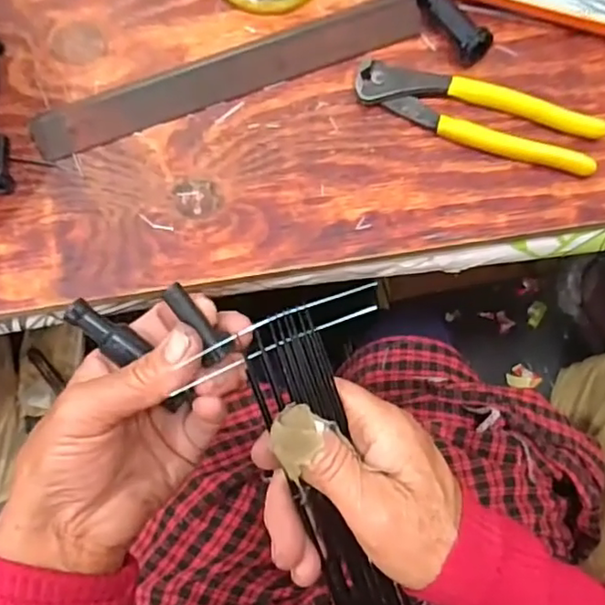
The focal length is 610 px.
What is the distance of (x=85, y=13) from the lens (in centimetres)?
46.5

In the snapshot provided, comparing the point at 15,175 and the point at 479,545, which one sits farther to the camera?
the point at 15,175

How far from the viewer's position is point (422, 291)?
3.850 feet

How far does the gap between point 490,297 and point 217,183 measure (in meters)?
0.850

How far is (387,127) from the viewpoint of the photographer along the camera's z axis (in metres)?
0.431

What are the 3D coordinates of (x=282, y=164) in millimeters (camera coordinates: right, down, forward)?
(-12, -91, 428)

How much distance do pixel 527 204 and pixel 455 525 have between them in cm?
24.1

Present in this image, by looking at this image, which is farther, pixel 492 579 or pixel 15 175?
pixel 15 175

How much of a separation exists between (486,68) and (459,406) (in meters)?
0.290

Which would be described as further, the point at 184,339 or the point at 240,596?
the point at 240,596

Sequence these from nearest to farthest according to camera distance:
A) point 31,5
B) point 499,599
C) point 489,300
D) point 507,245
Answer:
1. point 499,599
2. point 507,245
3. point 31,5
4. point 489,300

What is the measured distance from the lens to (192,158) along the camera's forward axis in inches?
16.95

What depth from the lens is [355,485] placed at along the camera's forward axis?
0.835ft

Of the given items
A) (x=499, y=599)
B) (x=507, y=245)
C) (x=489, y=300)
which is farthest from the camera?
(x=489, y=300)

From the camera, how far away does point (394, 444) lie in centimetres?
26.2

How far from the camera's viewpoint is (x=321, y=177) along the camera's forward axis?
424 mm

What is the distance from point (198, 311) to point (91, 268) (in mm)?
171

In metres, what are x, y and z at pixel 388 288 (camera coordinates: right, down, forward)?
(0.168, -0.022, 1.171)

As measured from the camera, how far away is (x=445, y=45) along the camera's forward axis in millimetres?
442

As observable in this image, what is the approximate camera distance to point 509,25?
0.447 metres

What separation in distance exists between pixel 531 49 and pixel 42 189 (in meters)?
0.346

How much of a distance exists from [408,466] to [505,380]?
944mm

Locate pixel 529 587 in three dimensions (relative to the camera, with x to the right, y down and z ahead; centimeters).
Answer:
(10.0, 12.5, 24.9)
